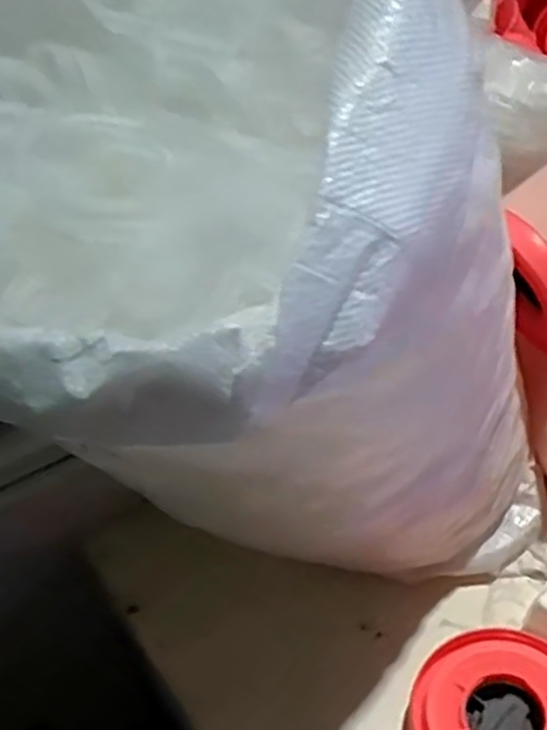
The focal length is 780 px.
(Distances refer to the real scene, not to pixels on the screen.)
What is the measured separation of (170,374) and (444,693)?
362mm

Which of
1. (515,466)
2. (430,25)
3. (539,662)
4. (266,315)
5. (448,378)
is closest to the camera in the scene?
(266,315)

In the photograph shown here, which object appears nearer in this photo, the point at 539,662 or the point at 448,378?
the point at 448,378

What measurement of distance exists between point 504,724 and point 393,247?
38.3cm

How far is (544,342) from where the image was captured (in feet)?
1.989

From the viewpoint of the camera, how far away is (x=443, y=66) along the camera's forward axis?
0.333m

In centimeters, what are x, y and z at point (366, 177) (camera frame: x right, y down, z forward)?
(3.6, -7.0, 30.4)

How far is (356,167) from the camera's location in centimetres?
30.4

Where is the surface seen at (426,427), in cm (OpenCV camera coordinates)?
(9.0, 3.7, 45.1)

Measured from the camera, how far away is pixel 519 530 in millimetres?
629

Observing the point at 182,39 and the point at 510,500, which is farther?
the point at 510,500

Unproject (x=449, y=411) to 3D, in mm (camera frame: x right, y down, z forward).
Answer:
(105, 28, 459)

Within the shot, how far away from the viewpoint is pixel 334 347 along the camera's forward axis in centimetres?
30.0

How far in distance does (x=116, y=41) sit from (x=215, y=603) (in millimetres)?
415

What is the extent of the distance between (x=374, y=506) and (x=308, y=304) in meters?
0.233

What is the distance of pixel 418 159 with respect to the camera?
317 millimetres

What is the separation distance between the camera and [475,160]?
1.170ft

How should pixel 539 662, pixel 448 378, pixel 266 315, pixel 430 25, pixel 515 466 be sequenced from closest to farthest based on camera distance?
pixel 266 315
pixel 430 25
pixel 448 378
pixel 539 662
pixel 515 466

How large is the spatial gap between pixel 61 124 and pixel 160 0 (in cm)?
12.6

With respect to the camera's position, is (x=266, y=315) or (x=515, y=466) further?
(x=515, y=466)

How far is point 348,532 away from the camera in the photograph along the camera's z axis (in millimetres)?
508

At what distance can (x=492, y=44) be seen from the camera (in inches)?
29.75

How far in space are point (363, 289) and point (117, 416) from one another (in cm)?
10.9
